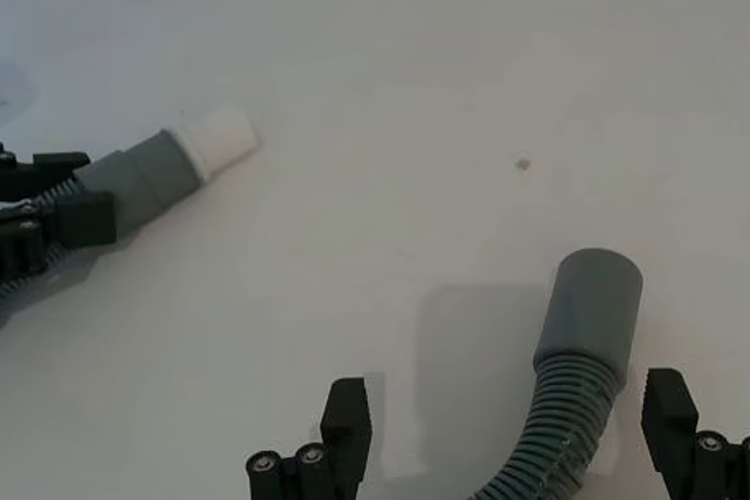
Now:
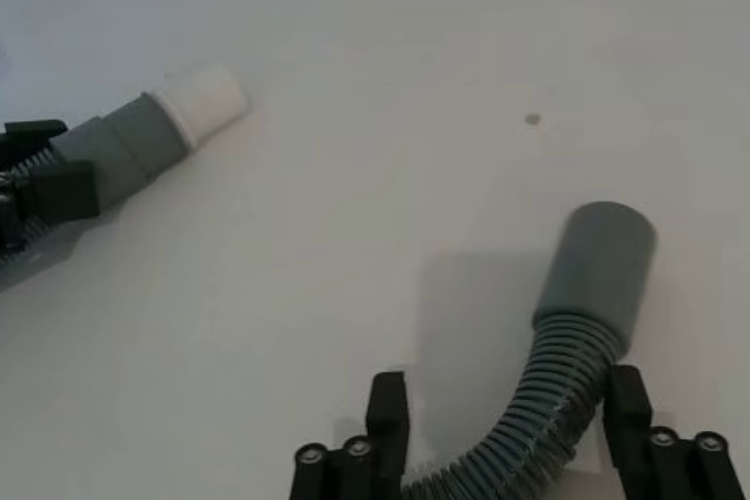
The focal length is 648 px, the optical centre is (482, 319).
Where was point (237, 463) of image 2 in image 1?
[235, 477]
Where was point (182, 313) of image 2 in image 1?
[190, 336]
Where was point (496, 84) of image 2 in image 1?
[490, 131]
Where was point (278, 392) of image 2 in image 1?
[276, 412]
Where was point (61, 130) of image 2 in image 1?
[85, 162]
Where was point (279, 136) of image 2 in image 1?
[286, 173]
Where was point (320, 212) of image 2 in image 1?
[322, 245]
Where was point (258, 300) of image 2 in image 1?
[261, 326]
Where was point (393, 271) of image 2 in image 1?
[387, 302]
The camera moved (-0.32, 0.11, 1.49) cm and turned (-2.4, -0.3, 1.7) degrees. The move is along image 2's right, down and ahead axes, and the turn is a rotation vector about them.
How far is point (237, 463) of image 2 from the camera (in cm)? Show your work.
Same point in image 1: (235, 477)
Lens distortion: small
Without the rotation = (235, 477) rotated by (2.4, 0.3, -1.7) degrees = (246, 455)
Parallax in x = 246 − 237 = 9 px, too small to triangulate
Depth ≈ 17.2 cm
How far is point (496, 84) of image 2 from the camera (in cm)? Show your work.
Same point in image 1: (490, 131)
Lens distortion: small
Without the rotation = (490, 131) rotated by (2.4, 0.3, -1.7) degrees = (487, 101)
Parallax in y = 101 − 84 = 17 px
Pixels from centre = 101 − 319 = -218 px
Depth = (focal length × move down − pixels from centre × move ahead) ÷ parallax = (648 × 0.11 − (-218) × 1.49) ÷ 17 = (71.28 − (-324.82)) ÷ 17 = 396.1 ÷ 17 = 23.3 cm
